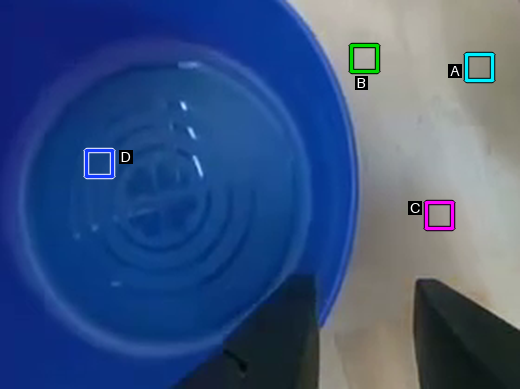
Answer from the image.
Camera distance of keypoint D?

187 millimetres

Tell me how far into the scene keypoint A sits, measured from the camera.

170 millimetres

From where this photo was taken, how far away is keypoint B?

177 millimetres

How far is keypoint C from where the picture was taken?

170 millimetres

